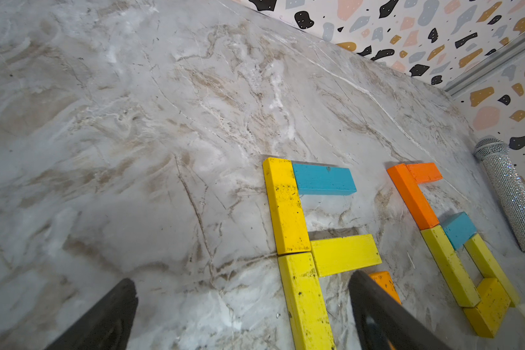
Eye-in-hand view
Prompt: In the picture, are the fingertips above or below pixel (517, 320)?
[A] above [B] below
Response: A

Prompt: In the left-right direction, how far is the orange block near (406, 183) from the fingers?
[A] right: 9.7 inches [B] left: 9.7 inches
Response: A

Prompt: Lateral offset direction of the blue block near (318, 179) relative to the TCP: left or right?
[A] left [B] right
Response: B

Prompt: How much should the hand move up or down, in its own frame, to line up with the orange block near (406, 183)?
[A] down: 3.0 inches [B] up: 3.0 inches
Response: A

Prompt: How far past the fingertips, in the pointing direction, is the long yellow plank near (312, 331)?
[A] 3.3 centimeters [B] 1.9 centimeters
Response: A

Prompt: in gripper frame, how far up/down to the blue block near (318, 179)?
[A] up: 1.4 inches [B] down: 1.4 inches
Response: B

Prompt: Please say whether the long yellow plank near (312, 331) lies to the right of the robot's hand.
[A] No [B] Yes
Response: B

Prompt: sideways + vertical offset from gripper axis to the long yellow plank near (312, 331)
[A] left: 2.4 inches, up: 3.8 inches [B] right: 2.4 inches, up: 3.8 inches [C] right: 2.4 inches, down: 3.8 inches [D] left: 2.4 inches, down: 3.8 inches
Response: C

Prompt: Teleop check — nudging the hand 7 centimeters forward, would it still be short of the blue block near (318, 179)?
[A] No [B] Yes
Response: B

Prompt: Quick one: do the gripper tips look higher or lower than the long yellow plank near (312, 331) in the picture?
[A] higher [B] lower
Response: A

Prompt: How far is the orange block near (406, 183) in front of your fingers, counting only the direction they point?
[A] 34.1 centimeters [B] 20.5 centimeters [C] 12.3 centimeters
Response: B

